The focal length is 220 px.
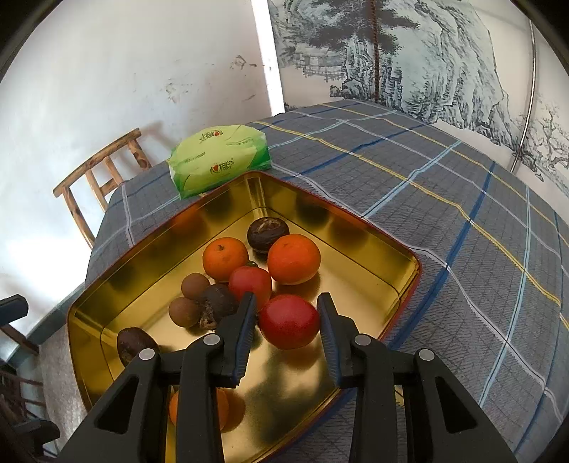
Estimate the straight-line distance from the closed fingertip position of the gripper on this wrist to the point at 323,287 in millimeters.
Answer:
49

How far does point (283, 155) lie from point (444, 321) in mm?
303

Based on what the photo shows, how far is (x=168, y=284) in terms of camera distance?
0.184 m

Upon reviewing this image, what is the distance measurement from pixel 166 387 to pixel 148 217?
249 millimetres

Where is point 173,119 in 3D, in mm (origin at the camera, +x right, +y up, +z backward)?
(-477, 517, -733)

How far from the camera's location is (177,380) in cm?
6.3

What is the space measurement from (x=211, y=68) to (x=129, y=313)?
3.199 feet

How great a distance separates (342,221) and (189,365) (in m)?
0.137

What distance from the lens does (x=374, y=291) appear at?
160 mm

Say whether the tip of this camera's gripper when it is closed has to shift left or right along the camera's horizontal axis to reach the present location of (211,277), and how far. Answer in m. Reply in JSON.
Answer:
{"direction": "left", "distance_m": 0.062}

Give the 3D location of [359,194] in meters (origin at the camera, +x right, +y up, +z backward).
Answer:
(0.086, 0.055, -0.243)

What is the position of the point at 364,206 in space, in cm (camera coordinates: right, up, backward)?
(8.7, 3.8, -22.9)

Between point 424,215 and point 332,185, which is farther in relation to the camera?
point 332,185

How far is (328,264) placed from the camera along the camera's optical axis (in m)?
0.183

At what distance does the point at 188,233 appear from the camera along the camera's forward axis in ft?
0.619

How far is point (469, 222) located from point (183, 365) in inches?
11.79

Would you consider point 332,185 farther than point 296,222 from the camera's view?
Yes

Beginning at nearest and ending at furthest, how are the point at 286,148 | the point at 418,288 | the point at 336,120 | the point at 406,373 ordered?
1. the point at 406,373
2. the point at 418,288
3. the point at 286,148
4. the point at 336,120

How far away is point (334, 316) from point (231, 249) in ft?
0.328

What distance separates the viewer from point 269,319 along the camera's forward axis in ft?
0.342

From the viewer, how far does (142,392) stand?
0.046 meters

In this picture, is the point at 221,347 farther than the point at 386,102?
No

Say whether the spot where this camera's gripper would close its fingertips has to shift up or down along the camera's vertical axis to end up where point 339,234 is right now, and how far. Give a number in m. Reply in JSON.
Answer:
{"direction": "up", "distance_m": 0.041}

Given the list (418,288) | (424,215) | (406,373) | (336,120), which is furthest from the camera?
(336,120)

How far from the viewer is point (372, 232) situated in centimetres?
14.2

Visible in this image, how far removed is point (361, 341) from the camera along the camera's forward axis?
7.8 centimetres

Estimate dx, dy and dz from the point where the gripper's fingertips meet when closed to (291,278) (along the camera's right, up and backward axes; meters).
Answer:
(0.003, 0.010, -0.024)
